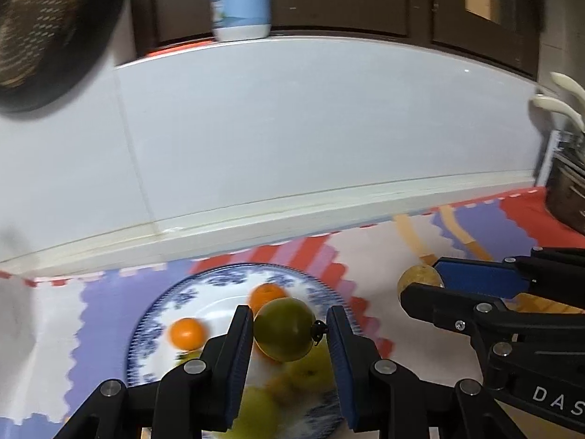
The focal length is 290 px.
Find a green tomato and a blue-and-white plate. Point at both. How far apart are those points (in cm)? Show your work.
Green tomato: at (284, 329), depth: about 11.2 cm
Blue-and-white plate: at (321, 293), depth: about 28.5 cm
Offset in the image plane: about 3.8 cm
Depth offset = 28.5 - 11.2 = 17.3 cm
Straight-line distance = sqrt(offset in the image plane^2 + depth offset^2) = sqrt(3.8^2 + 17.3^2) = 17.7 cm
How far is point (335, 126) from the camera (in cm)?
30.7
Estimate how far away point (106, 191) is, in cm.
27.5
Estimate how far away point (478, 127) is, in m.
0.351
